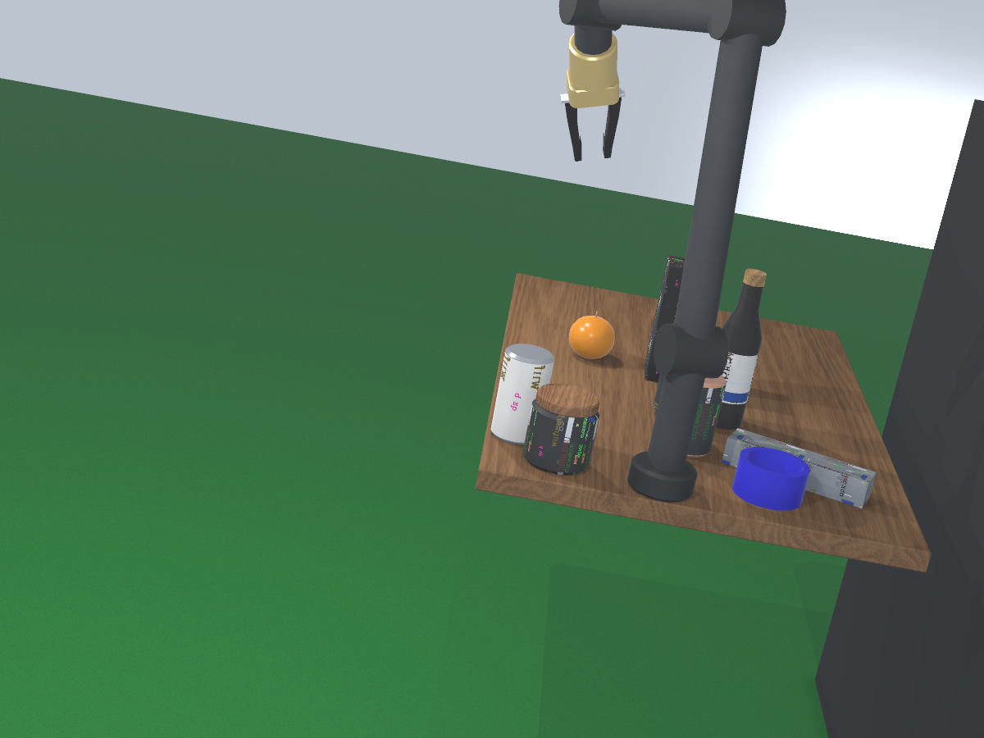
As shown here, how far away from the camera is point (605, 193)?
21.867 ft

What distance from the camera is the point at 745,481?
209.3 centimetres

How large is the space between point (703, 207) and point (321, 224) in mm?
3674

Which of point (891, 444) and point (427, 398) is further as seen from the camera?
point (427, 398)

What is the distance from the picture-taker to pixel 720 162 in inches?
76.51

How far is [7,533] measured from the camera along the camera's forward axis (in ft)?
10.28

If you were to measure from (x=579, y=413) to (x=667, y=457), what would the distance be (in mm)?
125

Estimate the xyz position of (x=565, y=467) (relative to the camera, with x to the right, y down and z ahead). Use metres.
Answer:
(0.094, 0.127, 2.065)

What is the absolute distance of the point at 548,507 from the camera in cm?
367.4

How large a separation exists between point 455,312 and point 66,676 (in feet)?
7.74

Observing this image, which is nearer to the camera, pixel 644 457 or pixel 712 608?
pixel 644 457

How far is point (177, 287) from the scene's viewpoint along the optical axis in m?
4.66

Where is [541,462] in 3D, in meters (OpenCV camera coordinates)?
(0.064, 0.119, 2.067)

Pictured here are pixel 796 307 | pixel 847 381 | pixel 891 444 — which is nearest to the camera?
pixel 847 381

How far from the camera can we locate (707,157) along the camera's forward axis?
6.402 feet

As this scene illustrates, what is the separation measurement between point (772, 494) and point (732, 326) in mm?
307

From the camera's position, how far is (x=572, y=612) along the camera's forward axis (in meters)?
3.22
